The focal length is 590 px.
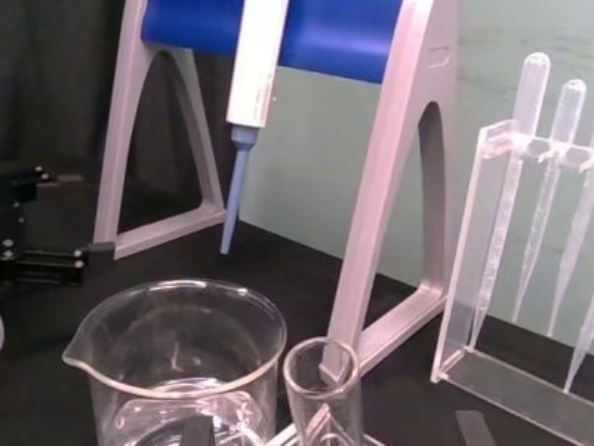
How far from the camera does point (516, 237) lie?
0.789 metres

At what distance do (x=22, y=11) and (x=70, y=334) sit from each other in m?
0.515

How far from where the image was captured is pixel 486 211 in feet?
1.227

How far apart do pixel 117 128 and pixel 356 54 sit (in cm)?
25.6

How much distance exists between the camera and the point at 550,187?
0.350 m

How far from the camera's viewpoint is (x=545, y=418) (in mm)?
391

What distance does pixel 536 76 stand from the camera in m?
0.341

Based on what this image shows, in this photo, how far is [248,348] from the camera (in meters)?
0.306

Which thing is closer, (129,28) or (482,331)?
(482,331)

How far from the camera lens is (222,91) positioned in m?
0.955

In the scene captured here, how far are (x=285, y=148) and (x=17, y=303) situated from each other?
581 mm

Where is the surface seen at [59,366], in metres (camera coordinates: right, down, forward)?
(-0.174, 0.106, 0.420)

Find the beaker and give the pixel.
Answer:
(177,369)

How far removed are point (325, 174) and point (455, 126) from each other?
0.535m

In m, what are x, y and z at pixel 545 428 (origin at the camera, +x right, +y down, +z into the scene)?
(0.167, 0.138, 0.384)

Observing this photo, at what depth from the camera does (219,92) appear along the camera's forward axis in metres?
0.957

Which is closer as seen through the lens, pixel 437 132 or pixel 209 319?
pixel 209 319

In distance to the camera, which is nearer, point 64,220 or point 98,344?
point 98,344

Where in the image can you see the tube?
(326,436)
